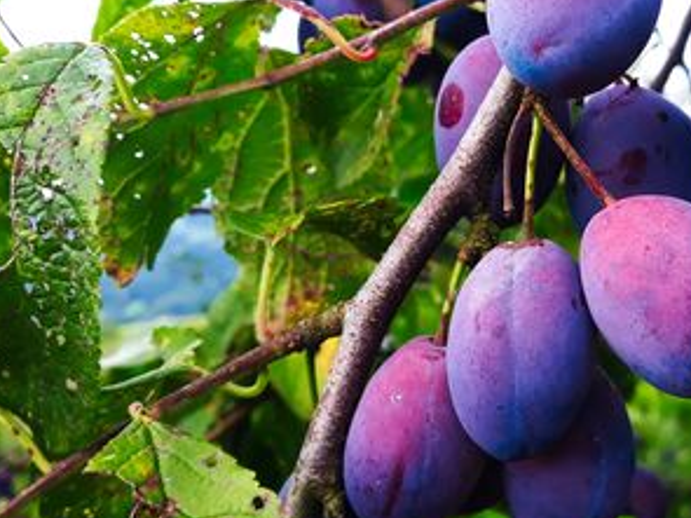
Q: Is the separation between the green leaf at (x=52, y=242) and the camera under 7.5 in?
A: Nope.
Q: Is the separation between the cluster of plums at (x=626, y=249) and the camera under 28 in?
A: Yep.
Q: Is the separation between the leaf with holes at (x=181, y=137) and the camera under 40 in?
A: Yep.
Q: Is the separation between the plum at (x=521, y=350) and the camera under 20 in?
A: Yep.
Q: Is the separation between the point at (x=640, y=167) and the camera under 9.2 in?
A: Nope.
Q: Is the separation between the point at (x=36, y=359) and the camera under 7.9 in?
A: Nope.
